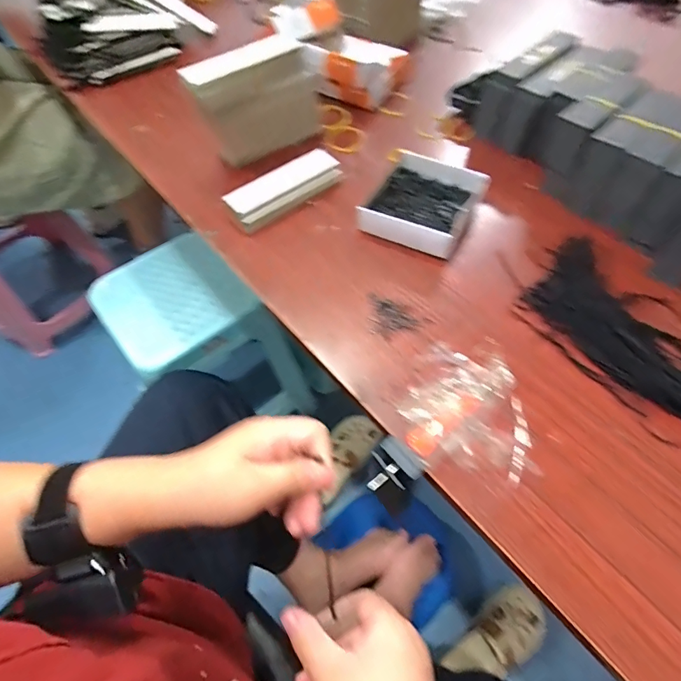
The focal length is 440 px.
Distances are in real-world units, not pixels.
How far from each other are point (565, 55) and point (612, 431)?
0.43 m

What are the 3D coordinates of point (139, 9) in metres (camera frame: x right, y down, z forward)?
(-0.315, -0.517, 0.683)

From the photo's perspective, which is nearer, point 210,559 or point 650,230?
point 650,230

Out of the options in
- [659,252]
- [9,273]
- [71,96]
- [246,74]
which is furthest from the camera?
[9,273]

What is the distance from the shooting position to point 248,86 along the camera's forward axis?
0.47m

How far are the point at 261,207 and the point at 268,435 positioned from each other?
261 millimetres

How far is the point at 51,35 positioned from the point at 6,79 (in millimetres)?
361

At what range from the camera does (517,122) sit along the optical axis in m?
0.50

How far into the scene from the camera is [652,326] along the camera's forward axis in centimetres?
37.8

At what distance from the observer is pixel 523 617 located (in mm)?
852

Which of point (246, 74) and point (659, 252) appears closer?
point (659, 252)

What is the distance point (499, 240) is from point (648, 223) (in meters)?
0.14

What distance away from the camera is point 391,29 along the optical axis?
0.65 meters

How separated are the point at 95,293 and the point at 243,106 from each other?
50.6cm

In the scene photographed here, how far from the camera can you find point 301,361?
84.8cm

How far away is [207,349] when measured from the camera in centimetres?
74.7

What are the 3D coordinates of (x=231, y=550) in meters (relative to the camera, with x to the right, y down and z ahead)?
(-0.139, 0.269, 0.560)

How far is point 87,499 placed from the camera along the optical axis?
288 mm

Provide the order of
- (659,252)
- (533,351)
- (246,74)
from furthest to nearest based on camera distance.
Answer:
(246,74) → (659,252) → (533,351)

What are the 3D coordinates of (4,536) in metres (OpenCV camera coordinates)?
(-0.214, 0.125, 0.279)

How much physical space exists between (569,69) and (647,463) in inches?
17.08

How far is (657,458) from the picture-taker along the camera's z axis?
12.60 inches

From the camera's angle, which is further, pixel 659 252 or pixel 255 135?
pixel 255 135
